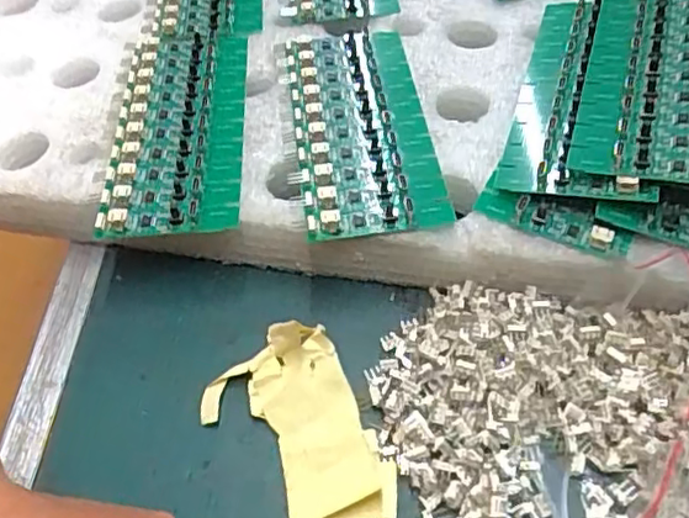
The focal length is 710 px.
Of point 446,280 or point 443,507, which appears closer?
point 443,507

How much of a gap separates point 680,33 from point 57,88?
1.026ft

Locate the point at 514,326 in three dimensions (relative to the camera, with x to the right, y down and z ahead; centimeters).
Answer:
(6.8, 2.7, 29.1)

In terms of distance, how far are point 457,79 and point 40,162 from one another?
0.695ft

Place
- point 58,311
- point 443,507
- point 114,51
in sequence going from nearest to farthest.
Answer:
point 443,507
point 58,311
point 114,51

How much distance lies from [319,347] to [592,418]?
0.342 ft

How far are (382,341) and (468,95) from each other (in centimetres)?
13.3

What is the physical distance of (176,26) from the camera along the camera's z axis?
1.288ft

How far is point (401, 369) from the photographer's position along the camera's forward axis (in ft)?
0.953

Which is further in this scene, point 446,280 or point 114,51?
point 114,51

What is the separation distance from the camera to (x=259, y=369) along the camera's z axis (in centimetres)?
29.0

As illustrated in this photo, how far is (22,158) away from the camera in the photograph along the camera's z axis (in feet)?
1.135

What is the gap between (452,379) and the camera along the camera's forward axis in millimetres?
280

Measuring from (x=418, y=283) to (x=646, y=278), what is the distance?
0.298ft

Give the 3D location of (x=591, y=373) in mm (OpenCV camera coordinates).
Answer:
(92, 42, 273)

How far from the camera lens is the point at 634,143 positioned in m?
0.282

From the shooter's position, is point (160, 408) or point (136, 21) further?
point (136, 21)

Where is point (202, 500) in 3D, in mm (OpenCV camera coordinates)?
(-52, 89, 268)

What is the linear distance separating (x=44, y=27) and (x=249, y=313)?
0.756ft

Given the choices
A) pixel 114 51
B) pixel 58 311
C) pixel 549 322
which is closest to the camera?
pixel 549 322

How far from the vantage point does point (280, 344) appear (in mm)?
289

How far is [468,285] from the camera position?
30.5cm

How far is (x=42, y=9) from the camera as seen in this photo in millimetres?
421
